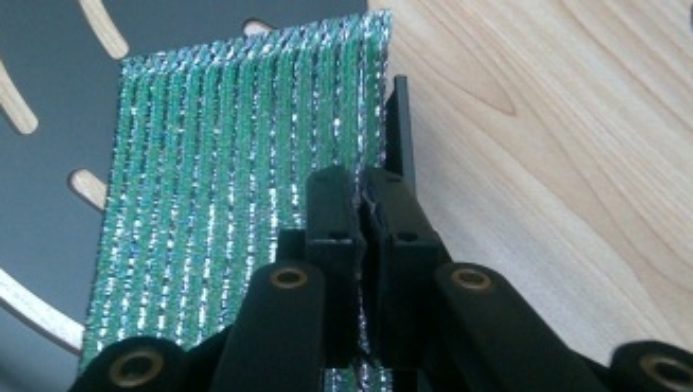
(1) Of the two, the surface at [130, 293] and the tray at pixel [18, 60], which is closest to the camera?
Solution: It's the surface at [130, 293].
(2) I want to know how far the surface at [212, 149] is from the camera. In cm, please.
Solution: Looks like 13.2 centimetres.
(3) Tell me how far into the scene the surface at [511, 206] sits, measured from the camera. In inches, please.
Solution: Roughly 6.7 inches from the viewpoint.
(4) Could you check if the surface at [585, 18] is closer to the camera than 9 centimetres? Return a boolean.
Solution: false
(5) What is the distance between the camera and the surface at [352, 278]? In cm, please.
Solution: Somewhere near 8.1 centimetres.
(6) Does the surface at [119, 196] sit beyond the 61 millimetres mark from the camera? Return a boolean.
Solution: true
